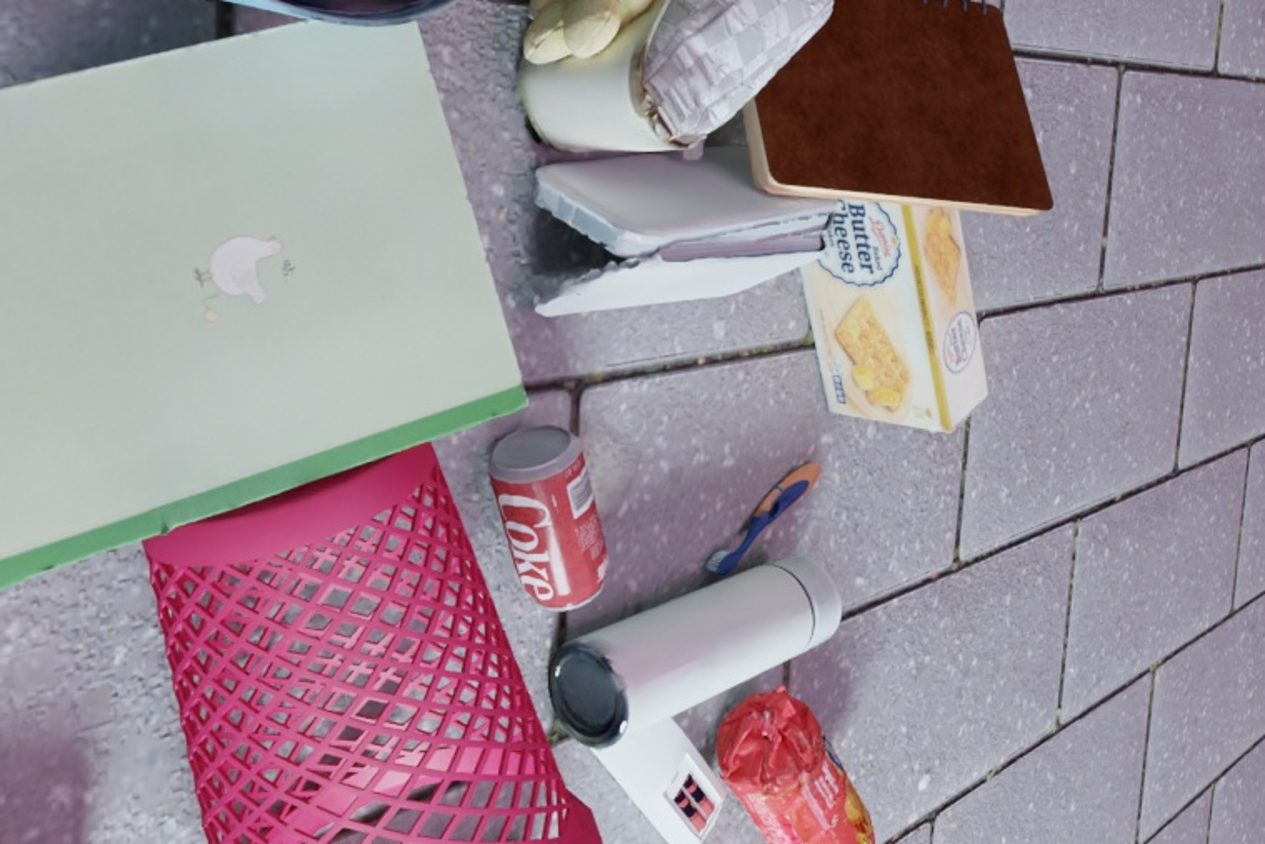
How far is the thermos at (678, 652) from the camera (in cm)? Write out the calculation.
Opposite edges: (553, 709), (835, 585)
True span parallel to the image plane ≈ 19.8 cm
Span in pixels = √((835 − 553)² + (709 − 585)²) = 308 px
Focal length ≈ 1530 px
Distance = focal length × true span / span in pixels = 1530 × 19.8 / 308 = 98.4 cm
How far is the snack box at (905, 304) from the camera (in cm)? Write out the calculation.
Opposite edges: (893, 203), (893, 424)
True span parallel to the image plane ≈ 15.4 cm
Span in pixels = 424 − 203 = 221 px
Distance = focal length × true span / span in pixels = 1530 × 15.4 / 221 = 106.6 cm
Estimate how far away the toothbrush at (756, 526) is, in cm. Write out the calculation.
Opposite edges: (817, 461), (710, 576)
True span parallel to the image plane ≈ 11.0 cm
Span in pixels = √((817 − 710)² + (576 − 461)²) = 157 px
Distance = focal length × true span / span in pixels = 1530 × 11.0 / 157 = 107.2 cm
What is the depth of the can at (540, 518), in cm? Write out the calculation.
Opposite edges: (527, 427), (573, 608)
True span parallel to the image plane ≈ 10.6 cm
Span in pixels = √((573 − 527)² + (608 − 427)²) = 187 px
Distance = focal length × true span / span in pixels = 1530 × 10.6 / 187 = 86.7 cm
